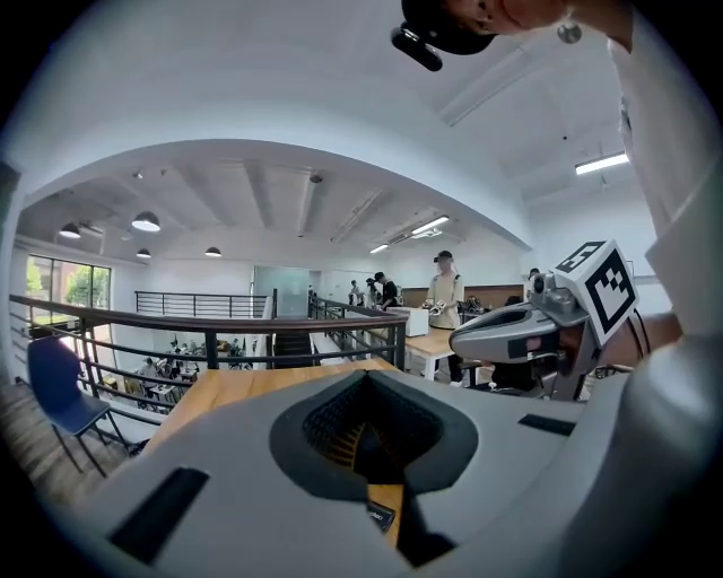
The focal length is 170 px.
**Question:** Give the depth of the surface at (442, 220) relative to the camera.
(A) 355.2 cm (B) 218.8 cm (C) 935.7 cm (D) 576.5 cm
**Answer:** A

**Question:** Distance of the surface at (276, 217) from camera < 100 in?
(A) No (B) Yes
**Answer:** A

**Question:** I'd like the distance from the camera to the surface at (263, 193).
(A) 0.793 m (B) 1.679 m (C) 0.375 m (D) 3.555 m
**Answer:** D

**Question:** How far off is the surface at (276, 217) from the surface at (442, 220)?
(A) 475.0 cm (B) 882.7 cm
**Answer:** A

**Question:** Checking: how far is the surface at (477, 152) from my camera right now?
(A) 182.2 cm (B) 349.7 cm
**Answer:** A

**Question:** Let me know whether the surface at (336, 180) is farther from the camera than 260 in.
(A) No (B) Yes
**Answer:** A

